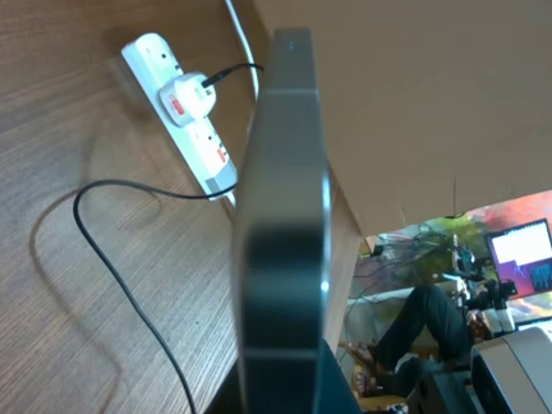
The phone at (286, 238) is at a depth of 0.045 m.
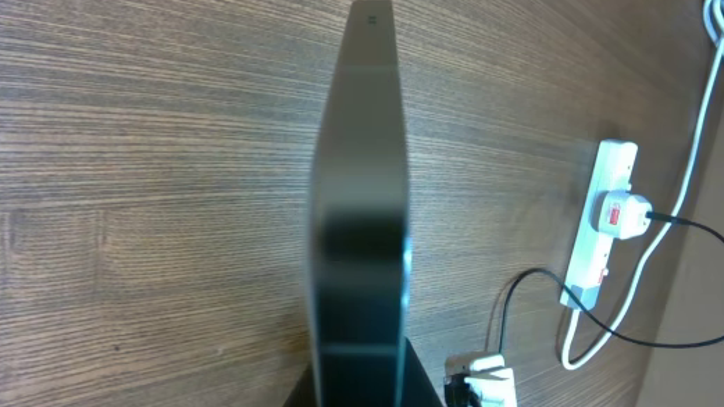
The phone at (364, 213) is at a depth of 0.045 m.
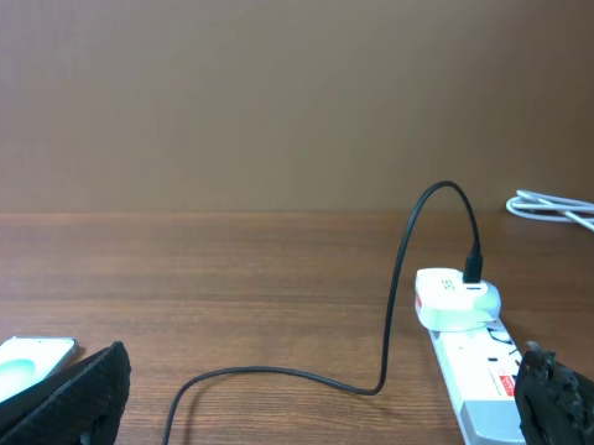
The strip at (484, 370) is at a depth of 0.301 m.
